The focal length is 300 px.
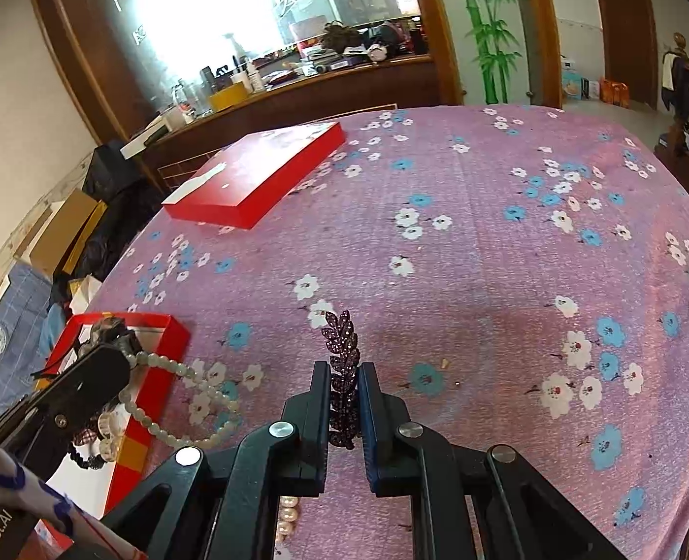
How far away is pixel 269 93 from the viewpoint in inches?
25.34

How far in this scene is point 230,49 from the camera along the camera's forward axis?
0.729 metres

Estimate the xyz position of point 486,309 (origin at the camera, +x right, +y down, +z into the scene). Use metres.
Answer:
(0.099, 0.019, 0.193)

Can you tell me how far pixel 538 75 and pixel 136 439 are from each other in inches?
36.21

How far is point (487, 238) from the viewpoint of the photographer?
0.772 ft

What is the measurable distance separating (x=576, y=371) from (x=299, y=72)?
88.0cm

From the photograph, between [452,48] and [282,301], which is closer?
[282,301]

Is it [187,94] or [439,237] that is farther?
[187,94]

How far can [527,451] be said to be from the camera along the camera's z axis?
0.403 ft

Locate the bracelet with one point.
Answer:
(187, 395)

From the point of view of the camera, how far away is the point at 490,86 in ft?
2.028

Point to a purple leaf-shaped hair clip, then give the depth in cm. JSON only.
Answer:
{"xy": [342, 341], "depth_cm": 13.4}

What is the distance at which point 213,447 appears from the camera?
17.4 centimetres

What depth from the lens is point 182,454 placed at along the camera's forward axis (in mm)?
61

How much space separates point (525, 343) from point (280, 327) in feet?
0.590

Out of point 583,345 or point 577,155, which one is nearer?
point 583,345

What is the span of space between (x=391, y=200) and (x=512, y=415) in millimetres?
235

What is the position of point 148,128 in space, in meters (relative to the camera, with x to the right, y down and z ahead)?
(-0.729, -0.577, 0.854)

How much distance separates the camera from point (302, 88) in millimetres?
622

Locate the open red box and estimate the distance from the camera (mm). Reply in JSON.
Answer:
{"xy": [167, 331], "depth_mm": 228}
